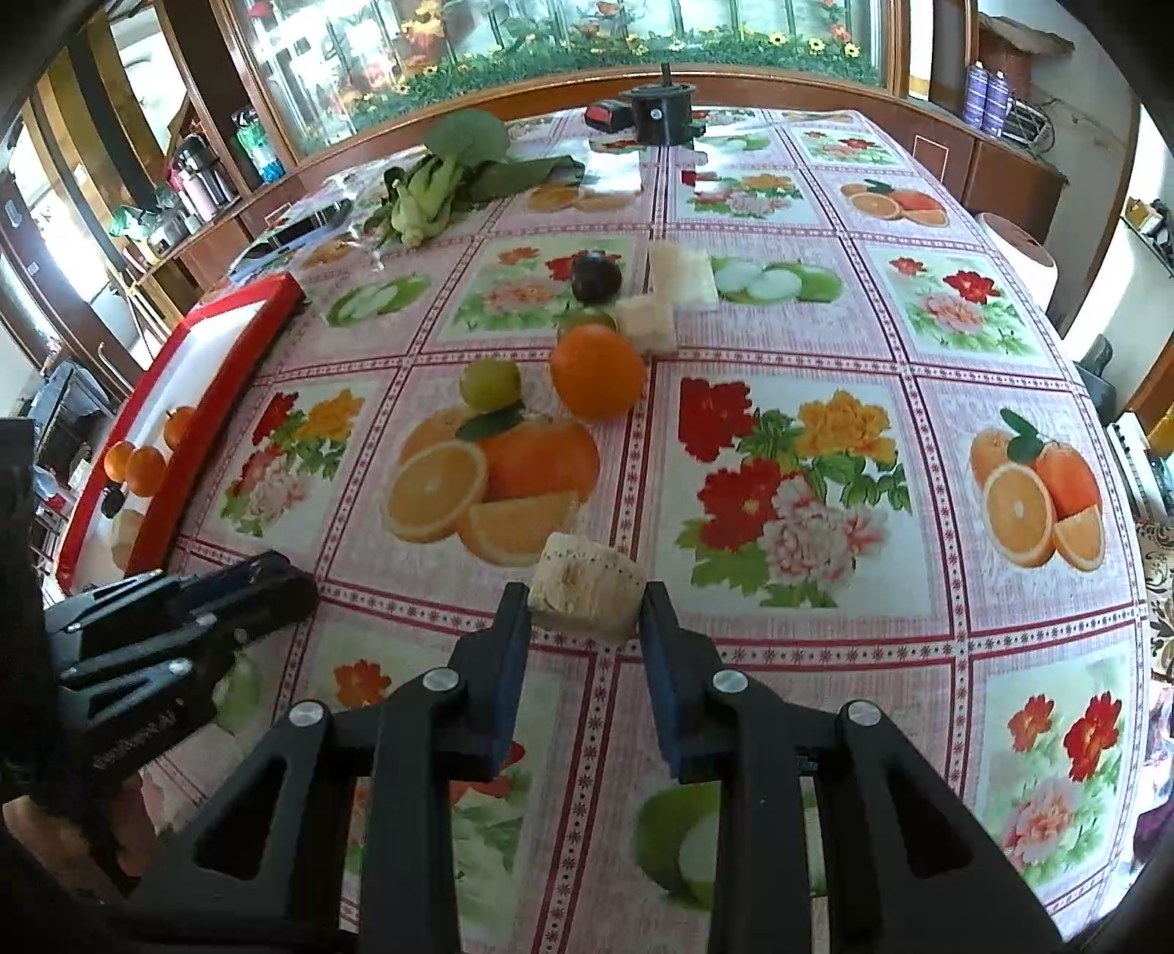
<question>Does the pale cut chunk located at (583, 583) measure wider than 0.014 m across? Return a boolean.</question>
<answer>True</answer>
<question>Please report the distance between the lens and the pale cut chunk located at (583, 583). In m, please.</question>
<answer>About 0.103 m.</answer>
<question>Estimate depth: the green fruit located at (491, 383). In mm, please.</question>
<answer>About 178 mm.</answer>
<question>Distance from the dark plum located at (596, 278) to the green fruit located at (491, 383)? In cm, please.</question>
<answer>About 7.6 cm.</answer>
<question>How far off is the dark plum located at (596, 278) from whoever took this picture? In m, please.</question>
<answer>About 0.201 m.</answer>
